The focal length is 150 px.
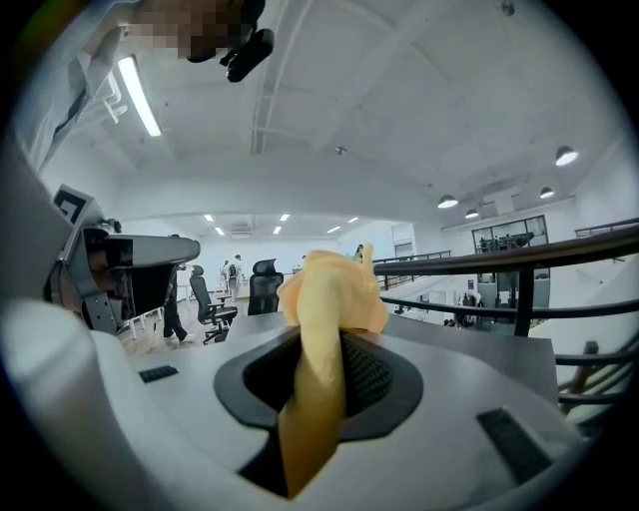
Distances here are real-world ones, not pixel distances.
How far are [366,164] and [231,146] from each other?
10.758 ft

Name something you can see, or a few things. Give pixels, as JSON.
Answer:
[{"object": "cloth", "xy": [324, 339]}]

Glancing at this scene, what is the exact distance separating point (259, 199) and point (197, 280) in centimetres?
182.6

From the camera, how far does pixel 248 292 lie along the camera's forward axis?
1787 mm

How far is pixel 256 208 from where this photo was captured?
107.08 inches

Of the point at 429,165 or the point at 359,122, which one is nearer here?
the point at 359,122

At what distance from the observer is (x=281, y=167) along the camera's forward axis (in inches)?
112.77

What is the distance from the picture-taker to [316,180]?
3.157m

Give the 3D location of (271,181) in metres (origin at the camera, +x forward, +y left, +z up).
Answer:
(2.811, 1.000, 1.459)

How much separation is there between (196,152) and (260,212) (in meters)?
1.894

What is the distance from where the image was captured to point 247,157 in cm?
259.8

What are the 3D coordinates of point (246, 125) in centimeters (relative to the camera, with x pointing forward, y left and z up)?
(188.7, 121.7, 209.6)

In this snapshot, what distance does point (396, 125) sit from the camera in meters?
2.226

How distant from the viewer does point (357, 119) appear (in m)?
2.189

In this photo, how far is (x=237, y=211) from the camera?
8.491ft

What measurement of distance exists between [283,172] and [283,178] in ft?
0.453

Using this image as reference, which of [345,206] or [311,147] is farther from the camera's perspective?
[345,206]

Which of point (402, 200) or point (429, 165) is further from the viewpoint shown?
point (402, 200)
